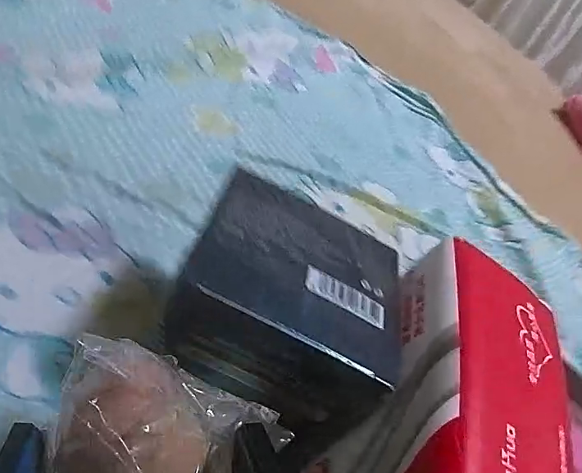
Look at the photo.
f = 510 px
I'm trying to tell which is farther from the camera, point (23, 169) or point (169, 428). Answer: point (23, 169)
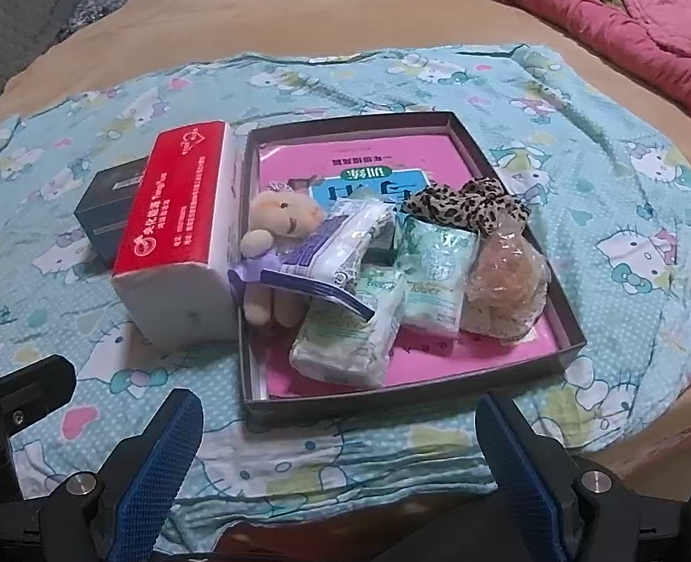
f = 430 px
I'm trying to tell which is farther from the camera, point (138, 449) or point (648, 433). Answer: point (648, 433)
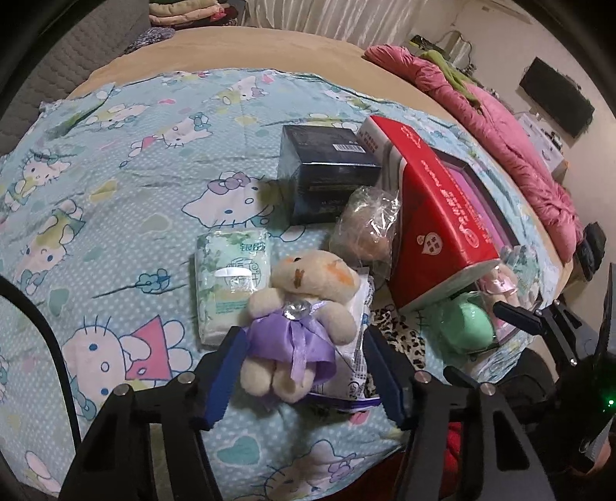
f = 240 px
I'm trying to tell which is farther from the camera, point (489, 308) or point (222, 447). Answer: point (489, 308)
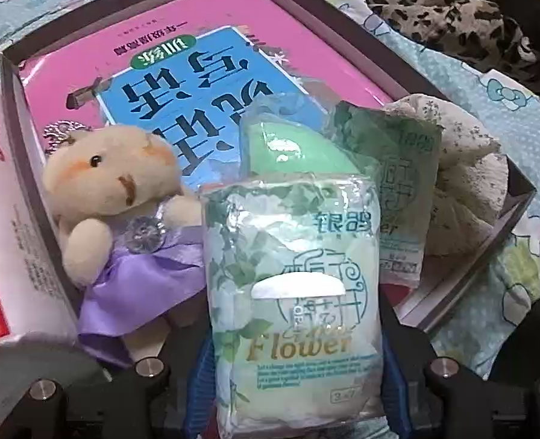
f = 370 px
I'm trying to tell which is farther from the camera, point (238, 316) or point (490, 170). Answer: point (490, 170)
